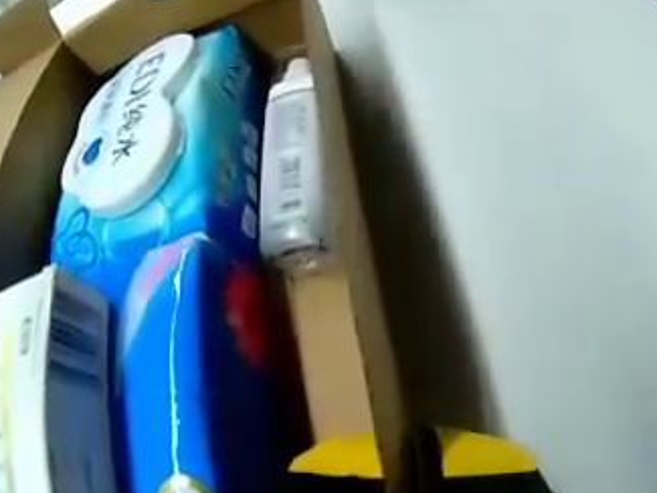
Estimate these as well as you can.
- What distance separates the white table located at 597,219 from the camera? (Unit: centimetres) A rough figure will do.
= 16
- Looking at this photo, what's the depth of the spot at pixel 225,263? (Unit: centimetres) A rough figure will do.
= 15
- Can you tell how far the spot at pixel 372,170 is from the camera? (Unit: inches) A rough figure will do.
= 8
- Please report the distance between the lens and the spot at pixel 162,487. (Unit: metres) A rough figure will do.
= 0.10
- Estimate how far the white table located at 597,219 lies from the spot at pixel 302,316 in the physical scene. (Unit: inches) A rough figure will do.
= 5
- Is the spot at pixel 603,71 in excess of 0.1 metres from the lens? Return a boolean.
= True
